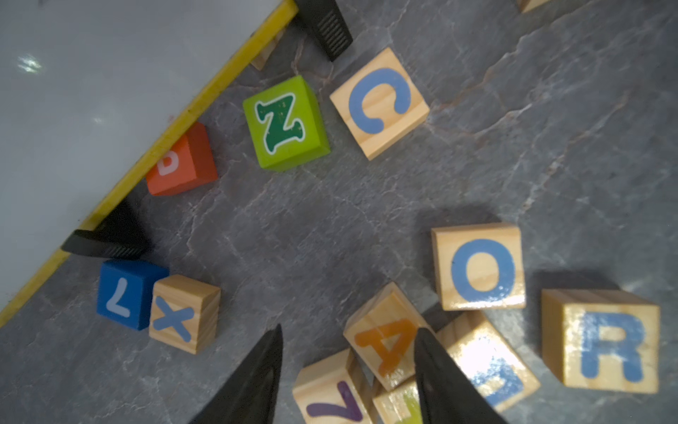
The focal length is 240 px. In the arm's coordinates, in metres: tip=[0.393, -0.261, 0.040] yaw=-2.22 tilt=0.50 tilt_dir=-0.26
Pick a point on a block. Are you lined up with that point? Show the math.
Block: pixel (386, 348)
Where the gripper would land: (344, 332)
Gap right in the picture ≈ 0.018 m
Gap up in the picture ≈ -0.004 m
Picture right, in the arm's axes = (cos(yaw), sin(yaw)) = (cos(-2.22), sin(-2.22)) = (-0.605, -0.797)
Picture up, in the arm's axes = (-sin(yaw), cos(yaw)) = (0.797, -0.605)
Move = gap right × picture right + gap up × picture up = 0.018 × (-0.605, -0.797) + (-0.004) × (0.797, -0.605) = (-0.014, -0.012) m
Target = tip + move = (0.393, -0.261) + (-0.014, -0.012) = (0.379, -0.273) m
Length of the move = √((-0.014)² + (-0.012)²) = 0.018 m
Lined up (within 0.02 m)? 0.018 < 0.02, so yes
